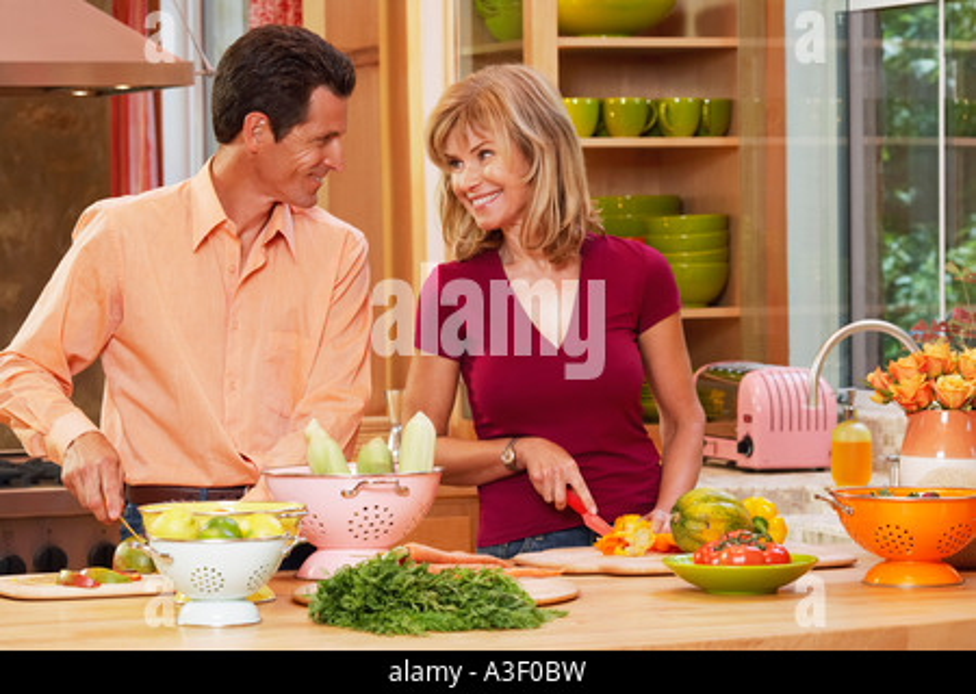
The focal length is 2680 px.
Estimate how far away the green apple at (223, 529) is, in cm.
323.9
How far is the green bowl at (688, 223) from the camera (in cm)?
708.3
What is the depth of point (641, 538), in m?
4.087
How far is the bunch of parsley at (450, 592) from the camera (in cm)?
318.0
